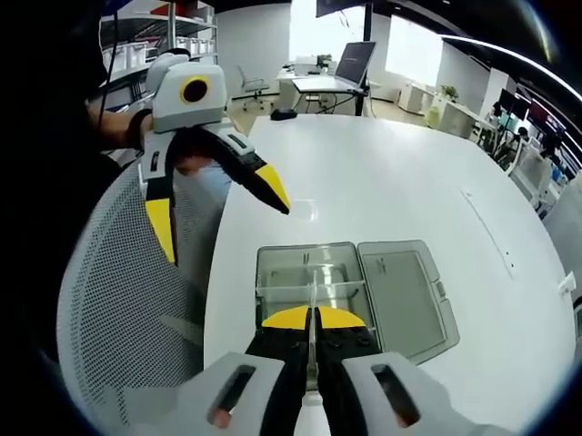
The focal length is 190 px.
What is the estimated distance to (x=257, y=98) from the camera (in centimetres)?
353.7

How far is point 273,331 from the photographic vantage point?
0.075 metres

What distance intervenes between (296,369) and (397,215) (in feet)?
1.073

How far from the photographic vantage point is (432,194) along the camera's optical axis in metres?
0.374

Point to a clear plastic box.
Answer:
[282, 272]

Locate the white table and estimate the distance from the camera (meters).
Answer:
[382,173], 0.415 meters

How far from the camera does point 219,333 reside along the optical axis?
0.611 feet

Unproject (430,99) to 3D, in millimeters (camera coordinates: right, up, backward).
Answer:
(2744, 2669, -2937)

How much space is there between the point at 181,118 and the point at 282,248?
0.181 m

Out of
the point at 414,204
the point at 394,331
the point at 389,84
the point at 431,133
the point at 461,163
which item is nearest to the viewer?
the point at 394,331

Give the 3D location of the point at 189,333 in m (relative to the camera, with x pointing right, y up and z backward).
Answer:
(-0.159, -0.155, -0.190)

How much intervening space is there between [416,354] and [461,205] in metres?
0.381

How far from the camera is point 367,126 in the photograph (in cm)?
62.0

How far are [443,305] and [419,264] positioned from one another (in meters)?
0.070

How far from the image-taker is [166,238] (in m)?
0.104

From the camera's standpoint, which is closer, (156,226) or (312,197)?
(156,226)

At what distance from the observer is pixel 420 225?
0.311 metres

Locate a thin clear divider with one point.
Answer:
[314, 291]

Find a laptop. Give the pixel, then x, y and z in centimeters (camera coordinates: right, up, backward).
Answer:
[352,62], at (21.4, 73.6, -64.8)

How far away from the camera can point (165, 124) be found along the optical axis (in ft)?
0.417

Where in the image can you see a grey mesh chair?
(127,300)

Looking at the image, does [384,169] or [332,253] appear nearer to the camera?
[332,253]
